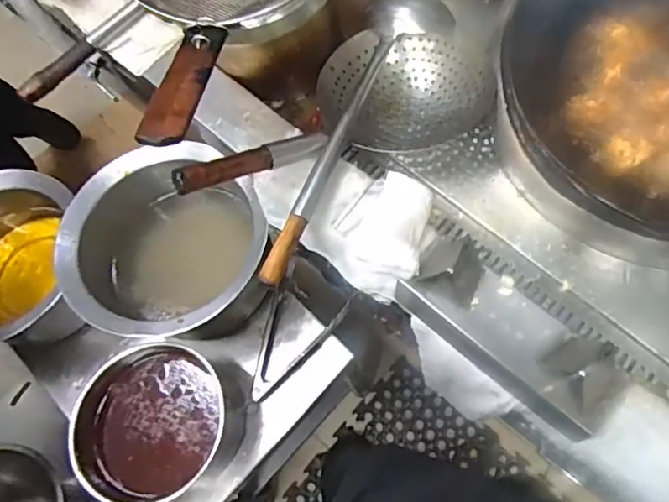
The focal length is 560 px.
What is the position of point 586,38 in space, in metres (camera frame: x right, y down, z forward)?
(0.321, -0.272, 0.653)

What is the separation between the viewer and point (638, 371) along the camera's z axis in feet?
2.137

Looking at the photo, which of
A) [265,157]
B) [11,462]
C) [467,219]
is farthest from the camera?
[11,462]

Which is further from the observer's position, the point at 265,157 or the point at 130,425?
the point at 130,425

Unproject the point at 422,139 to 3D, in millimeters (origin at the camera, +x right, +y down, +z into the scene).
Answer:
(125, -157, 761)

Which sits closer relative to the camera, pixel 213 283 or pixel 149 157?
pixel 149 157

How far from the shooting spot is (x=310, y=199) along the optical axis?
2.156 feet

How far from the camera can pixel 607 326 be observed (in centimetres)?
68.1

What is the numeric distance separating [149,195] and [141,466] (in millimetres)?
383

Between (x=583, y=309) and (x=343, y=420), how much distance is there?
2.756ft

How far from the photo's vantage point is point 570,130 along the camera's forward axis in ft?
2.078

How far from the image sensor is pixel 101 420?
2.753ft

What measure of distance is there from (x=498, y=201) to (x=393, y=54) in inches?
10.31

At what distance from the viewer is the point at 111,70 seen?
1.065m

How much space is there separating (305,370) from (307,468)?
545 mm

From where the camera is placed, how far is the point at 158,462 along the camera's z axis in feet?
2.633

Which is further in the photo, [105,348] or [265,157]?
[105,348]

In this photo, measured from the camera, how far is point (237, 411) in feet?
2.953

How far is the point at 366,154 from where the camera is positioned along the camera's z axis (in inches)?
31.07

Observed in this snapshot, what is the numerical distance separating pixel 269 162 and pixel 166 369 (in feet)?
1.227

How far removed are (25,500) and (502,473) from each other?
0.966 meters

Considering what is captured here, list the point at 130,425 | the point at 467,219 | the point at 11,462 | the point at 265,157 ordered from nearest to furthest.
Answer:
the point at 265,157
the point at 467,219
the point at 130,425
the point at 11,462

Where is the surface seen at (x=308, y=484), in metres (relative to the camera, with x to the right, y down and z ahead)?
(-0.050, 0.531, 1.363)
